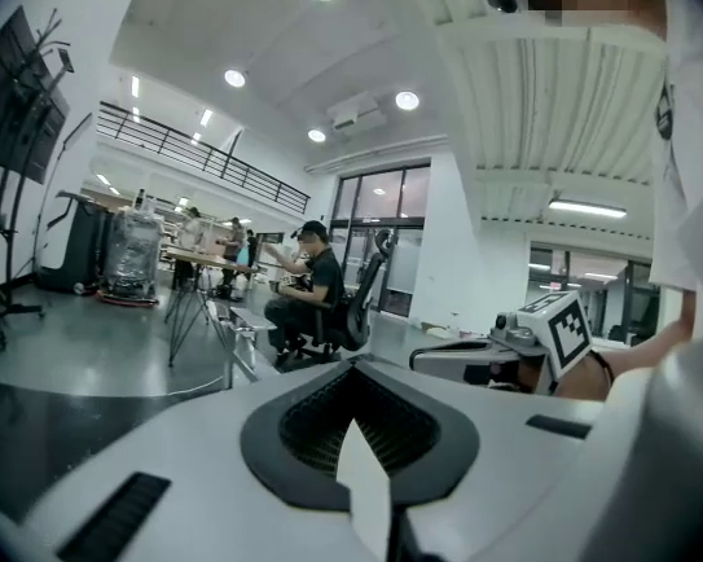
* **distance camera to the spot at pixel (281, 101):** 4.17 metres
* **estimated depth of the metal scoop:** not found
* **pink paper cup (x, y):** no pink paper cup in this image
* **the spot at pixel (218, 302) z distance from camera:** 2.77 metres
